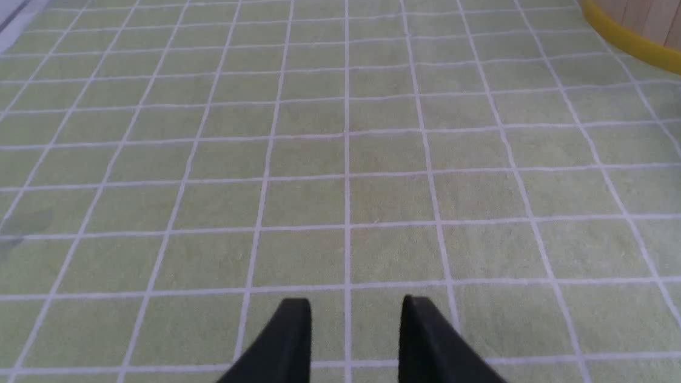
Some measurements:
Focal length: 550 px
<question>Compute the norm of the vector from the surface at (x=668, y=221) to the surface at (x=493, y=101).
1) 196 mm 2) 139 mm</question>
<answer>2</answer>
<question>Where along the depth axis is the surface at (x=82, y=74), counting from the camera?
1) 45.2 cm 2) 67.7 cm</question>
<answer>1</answer>
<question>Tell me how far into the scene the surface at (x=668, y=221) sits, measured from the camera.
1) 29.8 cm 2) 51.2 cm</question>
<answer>1</answer>
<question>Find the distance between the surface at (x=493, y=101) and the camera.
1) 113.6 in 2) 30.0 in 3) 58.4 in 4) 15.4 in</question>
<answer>4</answer>
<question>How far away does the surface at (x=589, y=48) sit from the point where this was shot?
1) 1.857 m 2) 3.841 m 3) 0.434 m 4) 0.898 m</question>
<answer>3</answer>
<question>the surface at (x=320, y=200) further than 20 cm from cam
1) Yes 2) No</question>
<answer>1</answer>
